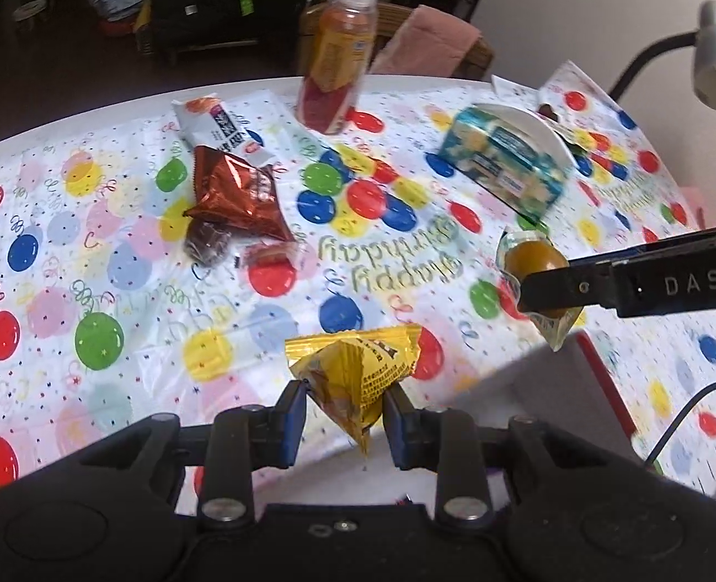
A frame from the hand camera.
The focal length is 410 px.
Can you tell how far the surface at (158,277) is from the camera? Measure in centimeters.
32.7 centimeters
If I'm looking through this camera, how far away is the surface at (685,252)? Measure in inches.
3.9 inches
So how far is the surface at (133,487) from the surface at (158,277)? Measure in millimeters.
303 millimeters
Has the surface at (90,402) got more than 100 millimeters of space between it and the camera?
Yes
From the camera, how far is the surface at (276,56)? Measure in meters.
1.668 meters
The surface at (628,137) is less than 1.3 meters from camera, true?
Yes
